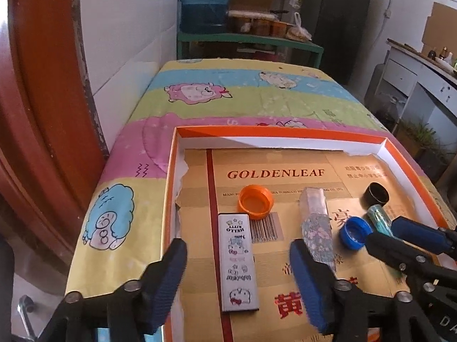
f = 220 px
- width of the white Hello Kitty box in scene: 25 mm.
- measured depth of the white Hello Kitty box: 147 mm.
